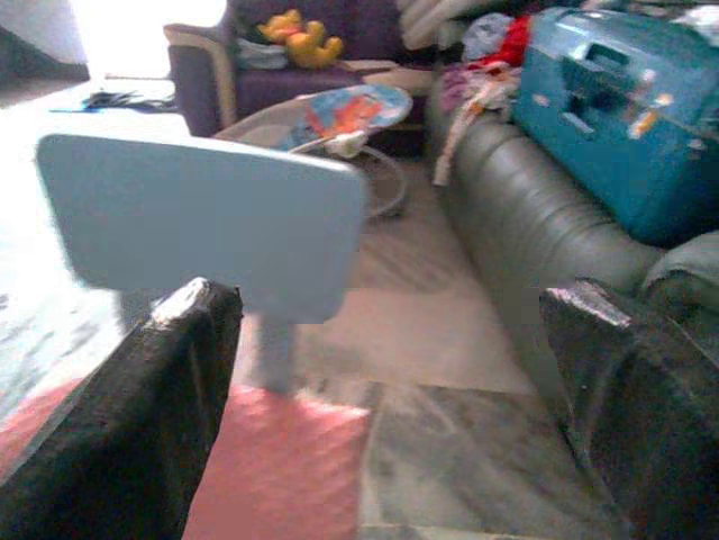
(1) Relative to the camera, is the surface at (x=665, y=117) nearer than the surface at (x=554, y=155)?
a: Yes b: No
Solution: a
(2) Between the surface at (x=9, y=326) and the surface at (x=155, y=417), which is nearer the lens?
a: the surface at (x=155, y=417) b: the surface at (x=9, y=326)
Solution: a
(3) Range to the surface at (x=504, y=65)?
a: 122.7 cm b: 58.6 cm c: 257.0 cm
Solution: a
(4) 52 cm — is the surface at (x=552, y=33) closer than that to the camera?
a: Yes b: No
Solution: b
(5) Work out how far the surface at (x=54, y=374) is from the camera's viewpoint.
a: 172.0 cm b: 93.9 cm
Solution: b
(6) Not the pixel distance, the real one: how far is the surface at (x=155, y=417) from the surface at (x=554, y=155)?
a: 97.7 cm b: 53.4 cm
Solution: a
